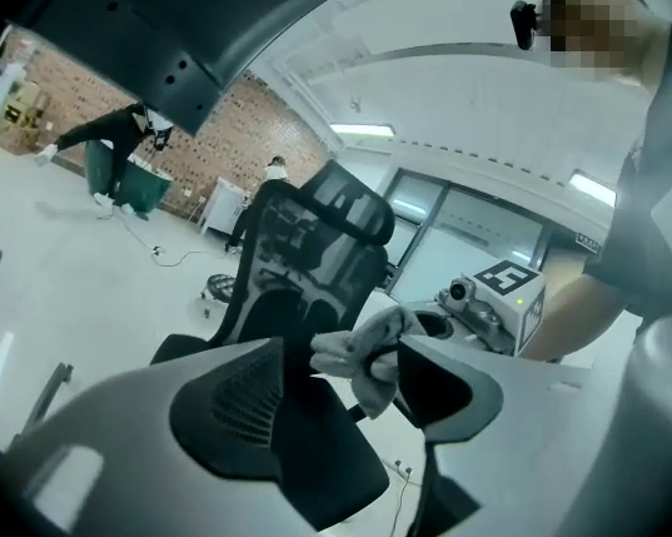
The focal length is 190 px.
Input: If you stretched a string from point (277, 120) straight to the cloth at (362, 352), how long would it be? Reply in plain English.
Output: Around 3.67 metres, point to point.
Input: Could you estimate how far point (459, 264) is from the camera? Reply in plain English.
Output: Maybe 2.45 metres.
